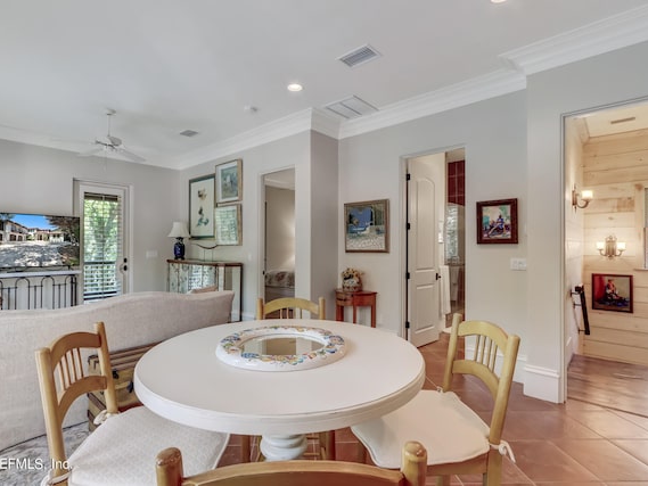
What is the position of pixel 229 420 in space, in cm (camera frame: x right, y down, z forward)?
(-26, 49, 93)

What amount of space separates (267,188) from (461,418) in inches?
243

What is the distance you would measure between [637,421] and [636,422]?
0.03 metres

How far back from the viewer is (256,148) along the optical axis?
496cm

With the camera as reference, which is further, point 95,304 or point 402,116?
point 402,116

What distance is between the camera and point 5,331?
1935mm

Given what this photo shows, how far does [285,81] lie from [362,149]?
4.73ft

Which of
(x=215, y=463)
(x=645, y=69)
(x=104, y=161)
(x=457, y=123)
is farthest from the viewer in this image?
(x=104, y=161)

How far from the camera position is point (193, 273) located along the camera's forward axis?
5.56 metres

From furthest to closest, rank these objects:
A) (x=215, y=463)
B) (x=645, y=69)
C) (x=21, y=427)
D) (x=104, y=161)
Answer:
(x=104, y=161) > (x=645, y=69) > (x=21, y=427) > (x=215, y=463)

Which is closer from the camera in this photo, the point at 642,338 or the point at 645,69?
the point at 645,69

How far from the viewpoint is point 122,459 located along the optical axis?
111 cm

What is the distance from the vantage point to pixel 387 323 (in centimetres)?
422

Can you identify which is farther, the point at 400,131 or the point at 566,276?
the point at 400,131

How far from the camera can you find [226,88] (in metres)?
3.48

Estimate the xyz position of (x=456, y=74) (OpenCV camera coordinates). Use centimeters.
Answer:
(125, -160, 333)

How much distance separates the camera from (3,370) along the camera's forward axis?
197 cm

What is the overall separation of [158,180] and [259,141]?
248cm

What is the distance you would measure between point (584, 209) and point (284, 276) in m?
4.41

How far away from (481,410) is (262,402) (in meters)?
2.32

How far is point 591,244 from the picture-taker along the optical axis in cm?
471

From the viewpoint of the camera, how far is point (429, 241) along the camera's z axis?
4.58m

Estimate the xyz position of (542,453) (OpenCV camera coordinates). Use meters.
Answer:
(1.32, 1.27, 2.15)
